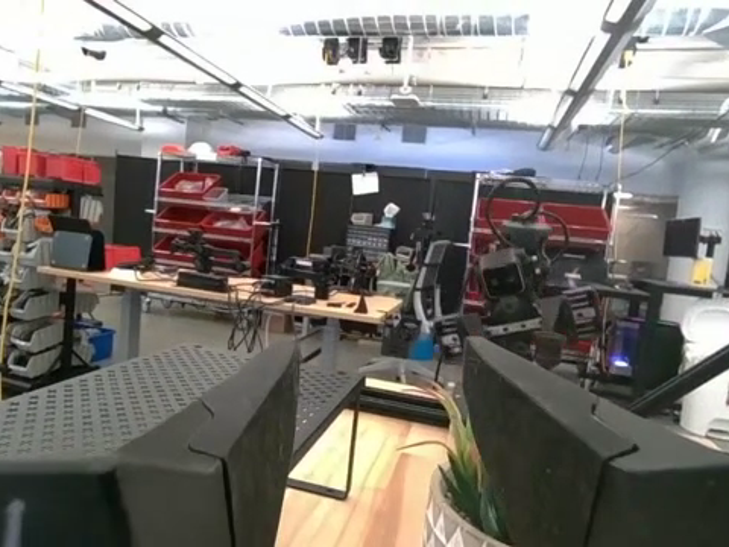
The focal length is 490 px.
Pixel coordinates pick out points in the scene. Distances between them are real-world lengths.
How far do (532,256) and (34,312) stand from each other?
9.466ft

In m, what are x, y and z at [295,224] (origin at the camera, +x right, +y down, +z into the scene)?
(-0.672, -0.475, 4.716)

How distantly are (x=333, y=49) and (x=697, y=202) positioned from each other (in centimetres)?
333.5

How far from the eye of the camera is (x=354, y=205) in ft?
15.30

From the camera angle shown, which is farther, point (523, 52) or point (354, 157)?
point (354, 157)

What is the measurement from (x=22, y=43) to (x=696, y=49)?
5.28 meters

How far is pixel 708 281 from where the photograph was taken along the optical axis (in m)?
3.59

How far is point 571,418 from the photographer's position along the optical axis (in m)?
0.07

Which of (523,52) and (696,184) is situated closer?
(523,52)

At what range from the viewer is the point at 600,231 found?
4047 mm

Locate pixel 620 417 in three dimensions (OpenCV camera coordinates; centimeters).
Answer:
(3.5, 2.0, 7.0)

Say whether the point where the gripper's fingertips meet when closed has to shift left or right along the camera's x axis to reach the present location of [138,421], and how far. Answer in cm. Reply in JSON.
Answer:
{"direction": "left", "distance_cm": 16.4}

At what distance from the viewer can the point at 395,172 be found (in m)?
4.66

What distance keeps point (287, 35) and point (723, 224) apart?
3.89 m

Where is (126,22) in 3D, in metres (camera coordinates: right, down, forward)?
(-1.646, -1.739, 3.303)

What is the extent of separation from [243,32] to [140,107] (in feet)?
5.85

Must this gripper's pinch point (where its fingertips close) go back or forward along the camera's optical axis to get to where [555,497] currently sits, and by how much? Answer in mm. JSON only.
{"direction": "back", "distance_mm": 39}

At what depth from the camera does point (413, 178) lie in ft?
15.25

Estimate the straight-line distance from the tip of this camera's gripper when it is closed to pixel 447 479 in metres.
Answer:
0.23

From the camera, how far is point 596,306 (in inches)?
21.99

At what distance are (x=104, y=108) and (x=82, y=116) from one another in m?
0.22

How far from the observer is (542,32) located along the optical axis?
3.33 m

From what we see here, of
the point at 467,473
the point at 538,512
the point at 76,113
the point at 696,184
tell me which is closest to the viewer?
the point at 538,512

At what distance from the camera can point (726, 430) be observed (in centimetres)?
320.7

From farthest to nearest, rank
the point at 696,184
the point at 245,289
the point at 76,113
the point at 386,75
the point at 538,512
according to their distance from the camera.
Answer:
the point at 76,113 > the point at 696,184 > the point at 386,75 > the point at 245,289 > the point at 538,512

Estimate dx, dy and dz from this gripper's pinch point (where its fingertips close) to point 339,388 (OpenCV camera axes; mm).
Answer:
(-29, 88, 353)

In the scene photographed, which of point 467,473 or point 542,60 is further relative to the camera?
point 542,60
